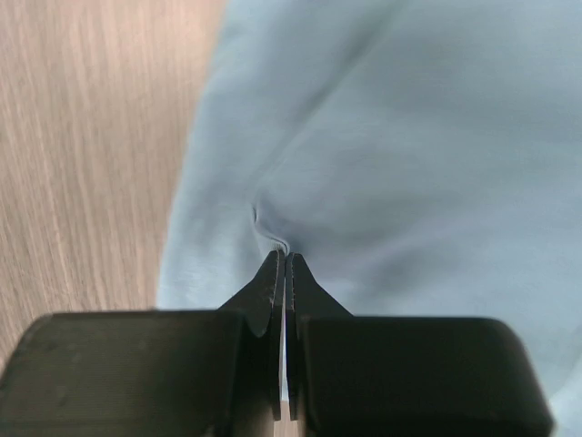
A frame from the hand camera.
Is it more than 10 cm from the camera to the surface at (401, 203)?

yes

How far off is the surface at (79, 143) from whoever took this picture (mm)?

From where the picture was taken, the surface at (79, 143) is about 151 mm away.

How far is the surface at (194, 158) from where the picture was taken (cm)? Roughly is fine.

The depth of the surface at (194, 158) is 15 cm.

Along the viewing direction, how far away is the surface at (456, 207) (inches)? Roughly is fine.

From where the picture was taken, the surface at (456, 207) is about 6 in away.

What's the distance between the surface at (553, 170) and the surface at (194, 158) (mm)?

distance from the surface at (553, 170) to the surface at (194, 158) is roughly 148 mm

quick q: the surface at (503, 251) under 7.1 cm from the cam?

no

